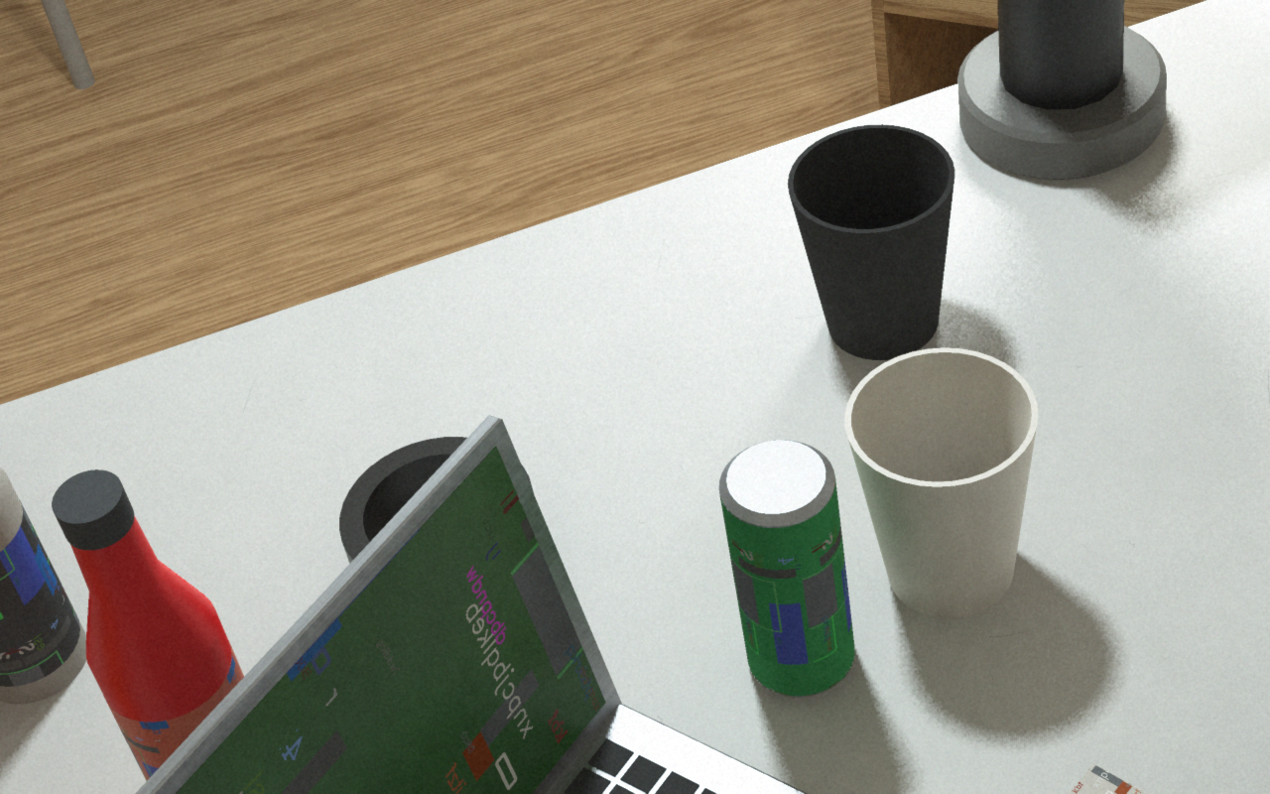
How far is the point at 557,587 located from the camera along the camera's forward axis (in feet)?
3.425

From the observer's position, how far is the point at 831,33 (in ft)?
9.330

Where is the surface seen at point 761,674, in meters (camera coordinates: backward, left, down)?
(-1.099, -0.061, 0.135)

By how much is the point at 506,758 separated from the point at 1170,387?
42.2cm

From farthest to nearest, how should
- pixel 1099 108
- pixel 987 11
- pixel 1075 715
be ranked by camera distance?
pixel 987 11
pixel 1099 108
pixel 1075 715

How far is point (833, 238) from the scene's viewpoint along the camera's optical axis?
118.5cm

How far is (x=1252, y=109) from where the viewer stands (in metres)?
1.362

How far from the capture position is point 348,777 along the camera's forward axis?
957mm

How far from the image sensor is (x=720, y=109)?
2.767 meters

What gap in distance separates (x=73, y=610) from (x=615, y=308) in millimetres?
353

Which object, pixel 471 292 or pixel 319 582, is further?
pixel 471 292

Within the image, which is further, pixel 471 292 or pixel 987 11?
pixel 987 11

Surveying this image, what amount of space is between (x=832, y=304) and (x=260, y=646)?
14.06 inches

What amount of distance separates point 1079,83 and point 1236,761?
0.446m

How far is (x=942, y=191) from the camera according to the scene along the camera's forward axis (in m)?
1.221

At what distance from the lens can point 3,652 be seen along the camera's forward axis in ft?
3.739

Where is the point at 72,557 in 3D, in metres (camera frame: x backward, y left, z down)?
(-1.238, 0.307, 0.088)
